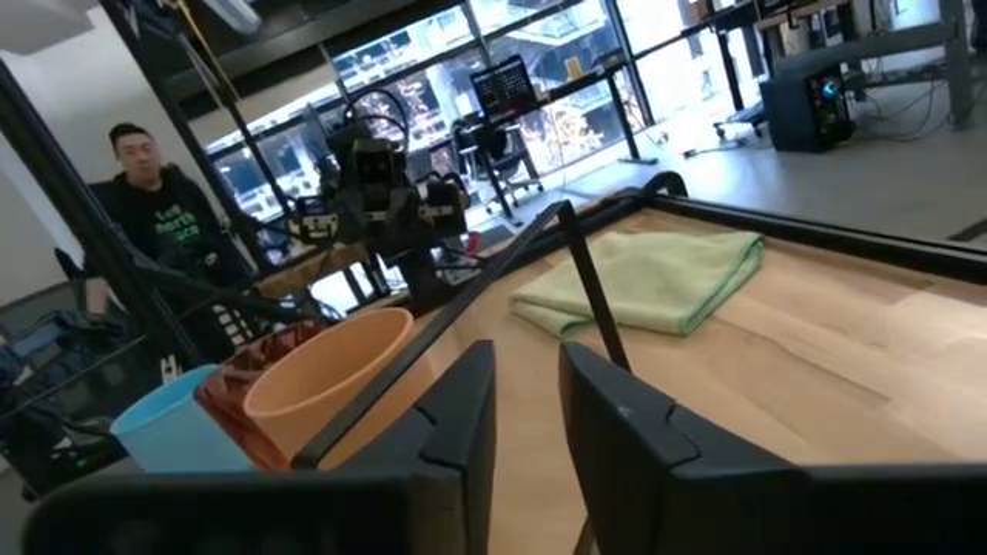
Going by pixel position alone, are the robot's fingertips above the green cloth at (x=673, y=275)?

no

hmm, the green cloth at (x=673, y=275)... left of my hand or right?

right

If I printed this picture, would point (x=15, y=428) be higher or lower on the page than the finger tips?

lower

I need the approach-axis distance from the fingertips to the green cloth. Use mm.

391 mm

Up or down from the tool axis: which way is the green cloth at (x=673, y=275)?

down

